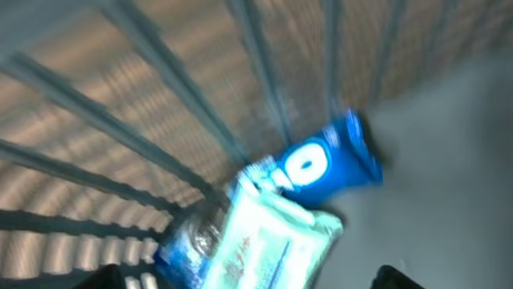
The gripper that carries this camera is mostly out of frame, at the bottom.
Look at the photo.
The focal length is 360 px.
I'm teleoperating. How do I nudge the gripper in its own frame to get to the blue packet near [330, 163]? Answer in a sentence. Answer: The gripper should go 0.061 m right, 0.046 m down and 0.159 m forward.
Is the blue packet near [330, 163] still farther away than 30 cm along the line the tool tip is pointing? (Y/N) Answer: N
